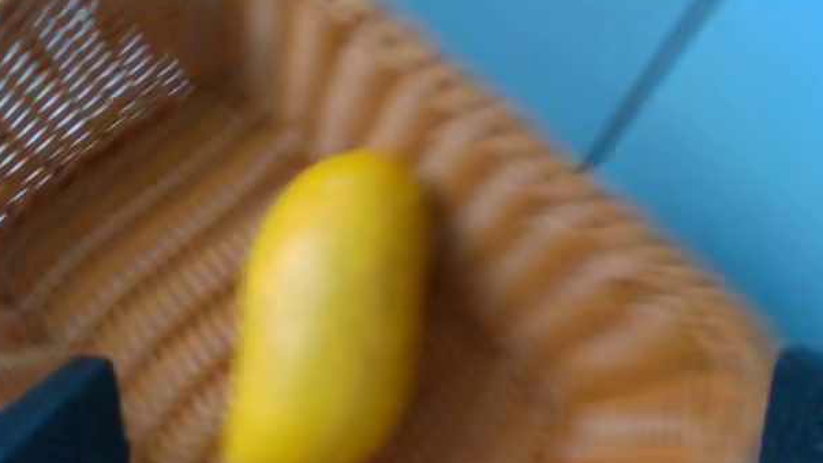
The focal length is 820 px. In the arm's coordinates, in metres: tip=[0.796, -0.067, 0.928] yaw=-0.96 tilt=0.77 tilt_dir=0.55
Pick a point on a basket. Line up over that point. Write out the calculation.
Basket: at (183, 52)
Going straight down, the gripper lands at: (393, 452)
Error right in the image ≈ -0.093 m
Error up in the image ≈ 0.162 m
Image right, in the arm's axes = (cos(yaw), sin(yaw)) = (cos(-0.96), sin(-0.96)) = (0.574, -0.819)
Image up, in the arm's axes = (-sin(yaw), cos(yaw)) = (0.819, 0.574)
Move = error right * image right + error up * image up = -0.093 * (0.574, -0.819) + 0.162 * (0.819, 0.574) = (0.079, 0.169) m
Target = tip + move = (0.796, -0.067) + (0.079, 0.169) = (0.875, 0.102) m
Length of the move = sqrt(0.079^2 + 0.169^2) = 0.187 m
Already lined up (within 0.02 m)? 0.187 >= 0.02, so no
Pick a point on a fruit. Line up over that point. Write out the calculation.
Fruit: at (332, 299)
Going straight down, the gripper lands at: (393, 452)
Error right in the image ≈ -0.023 m
Error up in the image ≈ 0.044 m
Image right, in the arm's axes = (cos(yaw), sin(yaw)) = (cos(-0.96), sin(-0.96)) = (0.574, -0.819)
Image up, in the arm's axes = (-sin(yaw), cos(yaw)) = (0.819, 0.574)
Move = error right * image right + error up * image up = -0.023 * (0.574, -0.819) + 0.044 * (0.819, 0.574) = (0.023, 0.044) m
Target = tip + move = (0.796, -0.067) + (0.023, 0.044) = (0.819, -0.023) m
Length of the move = sqrt(0.023^2 + 0.044^2) = 0.050 m
Already lined up (within 0.02 m)? 0.050 >= 0.02, so no
